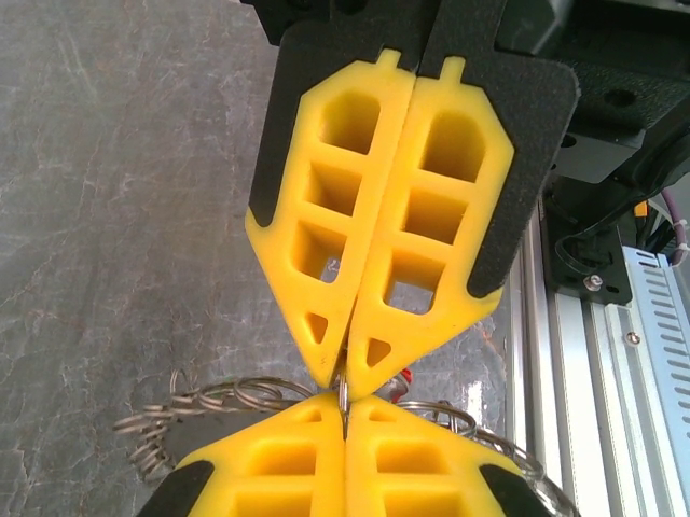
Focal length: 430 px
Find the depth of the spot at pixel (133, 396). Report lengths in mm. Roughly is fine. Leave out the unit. 262
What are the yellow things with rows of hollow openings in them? Gripper fingers
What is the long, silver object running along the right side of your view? Grooved metal rails
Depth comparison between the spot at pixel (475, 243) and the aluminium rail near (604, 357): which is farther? aluminium rail near (604, 357)
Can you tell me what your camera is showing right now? Two yellow-and-black grippers meet tip to tip over a grey, marble-like surface, with coiled metal rings around them and metal rails to the right.
